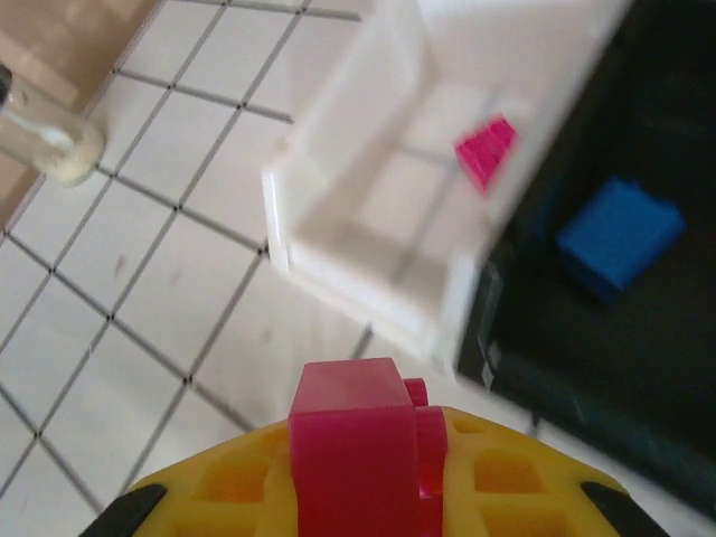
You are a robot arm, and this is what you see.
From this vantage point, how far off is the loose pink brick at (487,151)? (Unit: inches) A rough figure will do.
In camera coordinates, the loose pink brick at (487,151) has a depth of 10 in.

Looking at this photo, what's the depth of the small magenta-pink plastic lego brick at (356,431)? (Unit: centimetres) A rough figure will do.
The small magenta-pink plastic lego brick at (356,431) appears at a camera distance of 6 cm.

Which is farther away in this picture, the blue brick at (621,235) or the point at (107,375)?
When the blue brick at (621,235) and the point at (107,375) are compared by camera distance, the farther is the point at (107,375).

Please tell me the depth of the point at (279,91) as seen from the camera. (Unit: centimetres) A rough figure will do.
Measured from the camera, the point at (279,91) is 36 cm away.

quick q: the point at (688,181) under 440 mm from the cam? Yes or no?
yes

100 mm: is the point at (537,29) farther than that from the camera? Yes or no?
yes

